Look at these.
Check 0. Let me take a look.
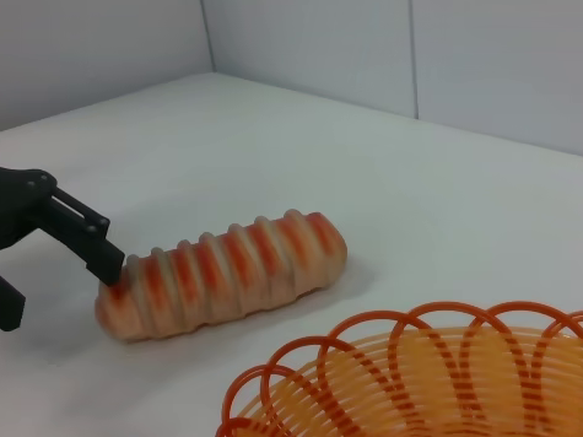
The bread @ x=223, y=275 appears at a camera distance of forty-one centimetres.
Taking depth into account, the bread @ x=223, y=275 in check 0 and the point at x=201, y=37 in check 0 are seventy centimetres apart.
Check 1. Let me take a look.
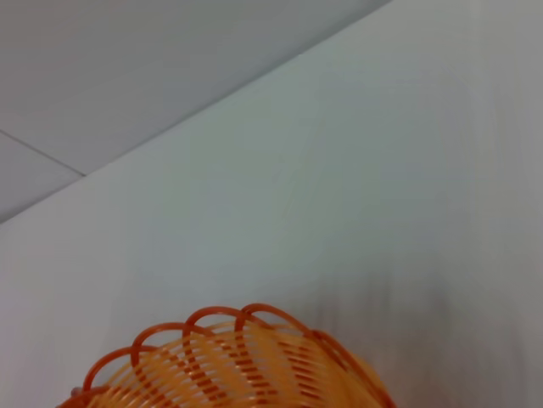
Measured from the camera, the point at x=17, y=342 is forty-eight centimetres away.
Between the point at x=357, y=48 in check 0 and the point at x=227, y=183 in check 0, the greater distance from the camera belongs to the point at x=357, y=48 in check 0.
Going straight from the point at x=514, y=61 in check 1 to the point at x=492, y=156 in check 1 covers five centimetres.
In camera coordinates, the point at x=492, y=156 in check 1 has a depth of twenty-three centimetres.
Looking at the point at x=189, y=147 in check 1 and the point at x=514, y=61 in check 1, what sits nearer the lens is the point at x=514, y=61 in check 1.
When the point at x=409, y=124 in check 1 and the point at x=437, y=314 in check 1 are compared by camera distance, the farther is the point at x=409, y=124 in check 1.
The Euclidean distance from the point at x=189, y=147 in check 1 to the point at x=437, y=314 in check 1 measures twenty-seven centimetres.
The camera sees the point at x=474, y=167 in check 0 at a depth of fifty-nine centimetres.
